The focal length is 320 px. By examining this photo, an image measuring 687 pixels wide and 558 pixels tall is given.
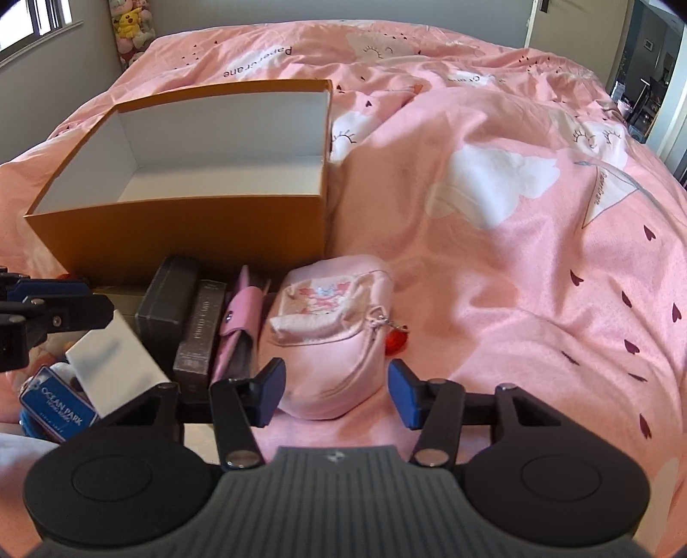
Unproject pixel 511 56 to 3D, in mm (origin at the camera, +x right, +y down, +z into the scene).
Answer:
(593, -791, 759)

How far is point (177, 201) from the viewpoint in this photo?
200 mm

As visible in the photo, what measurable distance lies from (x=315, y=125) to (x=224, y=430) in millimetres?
384

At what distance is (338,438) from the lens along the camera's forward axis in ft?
0.552

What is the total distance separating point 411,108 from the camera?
391 millimetres

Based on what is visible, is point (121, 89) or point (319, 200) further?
point (121, 89)

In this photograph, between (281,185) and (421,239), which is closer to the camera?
(421,239)

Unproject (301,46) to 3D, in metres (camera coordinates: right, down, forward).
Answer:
(-0.082, -0.558, 0.582)

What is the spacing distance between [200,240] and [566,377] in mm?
262

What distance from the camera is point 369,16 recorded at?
4.522 ft

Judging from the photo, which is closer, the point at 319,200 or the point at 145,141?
the point at 319,200

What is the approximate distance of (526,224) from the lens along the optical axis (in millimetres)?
229

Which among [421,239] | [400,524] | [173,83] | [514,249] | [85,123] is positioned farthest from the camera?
[173,83]

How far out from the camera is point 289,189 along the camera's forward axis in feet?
1.223

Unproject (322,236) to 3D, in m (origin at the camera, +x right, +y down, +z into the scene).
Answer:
(-0.011, -0.038, 0.233)

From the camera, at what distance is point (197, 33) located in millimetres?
799

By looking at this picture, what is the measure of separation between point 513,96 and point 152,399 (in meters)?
0.580

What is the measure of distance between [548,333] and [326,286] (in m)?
0.151

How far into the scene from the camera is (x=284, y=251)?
246 millimetres

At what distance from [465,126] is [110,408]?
0.441 meters

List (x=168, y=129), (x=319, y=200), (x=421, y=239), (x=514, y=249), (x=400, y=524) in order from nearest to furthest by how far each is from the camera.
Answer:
(x=400, y=524) < (x=319, y=200) < (x=514, y=249) < (x=421, y=239) < (x=168, y=129)
